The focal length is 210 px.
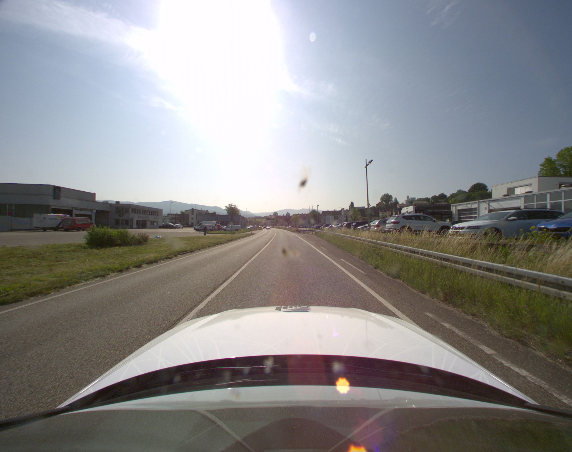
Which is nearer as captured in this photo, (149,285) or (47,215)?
(149,285)

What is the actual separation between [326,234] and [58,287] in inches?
899

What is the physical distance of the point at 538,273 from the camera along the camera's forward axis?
3167mm

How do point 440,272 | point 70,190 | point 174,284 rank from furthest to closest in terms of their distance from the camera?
point 70,190, point 174,284, point 440,272

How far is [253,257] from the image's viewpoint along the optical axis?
34.6 ft

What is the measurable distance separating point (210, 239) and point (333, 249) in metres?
13.6

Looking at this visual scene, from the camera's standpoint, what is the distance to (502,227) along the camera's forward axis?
8823mm

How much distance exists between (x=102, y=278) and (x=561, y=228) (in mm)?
15022

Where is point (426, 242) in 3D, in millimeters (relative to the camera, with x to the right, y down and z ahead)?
(4964, 654, 7787)

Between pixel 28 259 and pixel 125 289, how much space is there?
726cm

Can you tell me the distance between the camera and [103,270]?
7307 mm

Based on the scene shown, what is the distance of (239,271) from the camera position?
24.1 feet

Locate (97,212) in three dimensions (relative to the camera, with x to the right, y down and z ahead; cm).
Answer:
(-5065, -317, 5637)

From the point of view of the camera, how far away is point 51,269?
23.3ft

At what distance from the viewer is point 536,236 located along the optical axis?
23.9ft

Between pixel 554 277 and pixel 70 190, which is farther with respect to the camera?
pixel 70 190

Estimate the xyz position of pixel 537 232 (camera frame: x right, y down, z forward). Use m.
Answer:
(8.73, 0.28, 7.56)

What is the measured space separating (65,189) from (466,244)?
64187 mm

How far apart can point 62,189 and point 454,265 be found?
6352 centimetres

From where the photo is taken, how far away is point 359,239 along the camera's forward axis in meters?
11.4

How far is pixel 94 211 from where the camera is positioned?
51.5 metres

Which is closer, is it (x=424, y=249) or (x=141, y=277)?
(x=424, y=249)

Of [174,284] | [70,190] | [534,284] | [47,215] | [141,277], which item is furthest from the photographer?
[70,190]
